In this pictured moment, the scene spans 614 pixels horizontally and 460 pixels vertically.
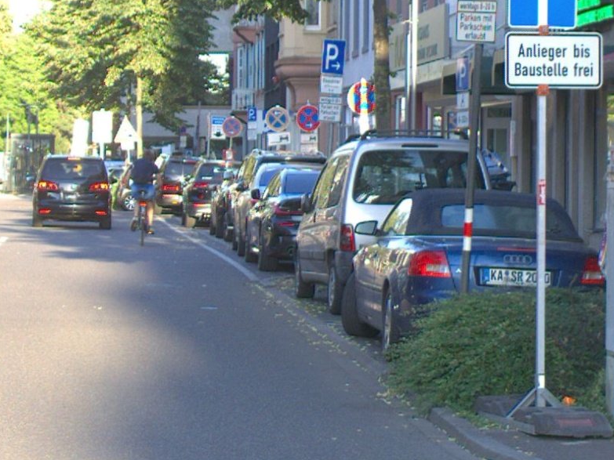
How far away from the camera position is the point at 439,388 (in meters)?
17.6

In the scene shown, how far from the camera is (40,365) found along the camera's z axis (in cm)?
1894

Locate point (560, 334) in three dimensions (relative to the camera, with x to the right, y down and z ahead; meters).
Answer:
(1.52, 0.63, 16.20)

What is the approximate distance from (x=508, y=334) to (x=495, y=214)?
15.2 ft

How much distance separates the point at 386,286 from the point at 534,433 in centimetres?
839

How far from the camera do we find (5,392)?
16945mm

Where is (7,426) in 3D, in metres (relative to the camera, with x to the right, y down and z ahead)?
(-1.66, 1.08, 14.91)

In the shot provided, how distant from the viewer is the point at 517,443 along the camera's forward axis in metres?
14.7

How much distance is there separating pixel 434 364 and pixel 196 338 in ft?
13.7

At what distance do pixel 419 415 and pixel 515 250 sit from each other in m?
4.29

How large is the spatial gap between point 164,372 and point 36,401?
91.8 inches

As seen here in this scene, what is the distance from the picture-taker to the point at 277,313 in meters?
25.3

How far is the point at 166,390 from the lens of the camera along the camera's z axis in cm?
1740

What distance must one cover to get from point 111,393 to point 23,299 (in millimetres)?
9516

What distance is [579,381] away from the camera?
1631 cm

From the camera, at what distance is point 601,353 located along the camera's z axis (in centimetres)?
1676

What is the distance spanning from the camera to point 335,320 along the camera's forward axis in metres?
25.1

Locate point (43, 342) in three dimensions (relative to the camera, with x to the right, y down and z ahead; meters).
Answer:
(-2.09, 0.89, 21.31)
